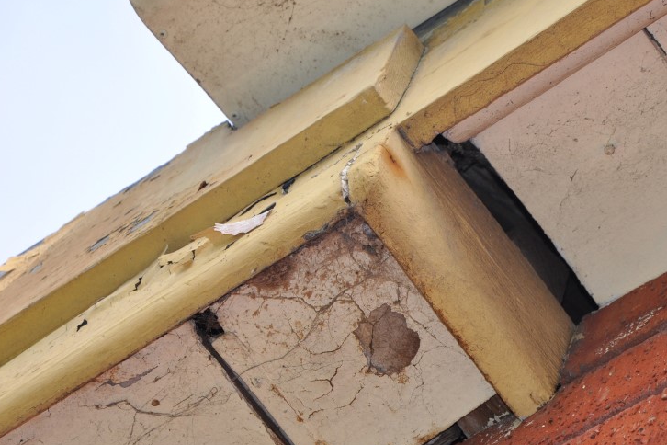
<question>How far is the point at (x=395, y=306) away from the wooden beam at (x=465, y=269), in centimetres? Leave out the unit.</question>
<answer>4.3</answer>
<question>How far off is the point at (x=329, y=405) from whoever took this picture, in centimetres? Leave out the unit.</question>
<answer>83.8</answer>
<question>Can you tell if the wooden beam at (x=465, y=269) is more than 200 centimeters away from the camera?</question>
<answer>No</answer>
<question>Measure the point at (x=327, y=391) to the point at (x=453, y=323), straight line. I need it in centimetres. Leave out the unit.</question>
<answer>8.5</answer>
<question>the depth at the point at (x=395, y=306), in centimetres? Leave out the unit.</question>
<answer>81.8</answer>
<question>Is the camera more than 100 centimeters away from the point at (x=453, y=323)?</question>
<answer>No</answer>
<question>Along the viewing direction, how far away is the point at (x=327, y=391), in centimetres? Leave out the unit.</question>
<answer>83.5</answer>
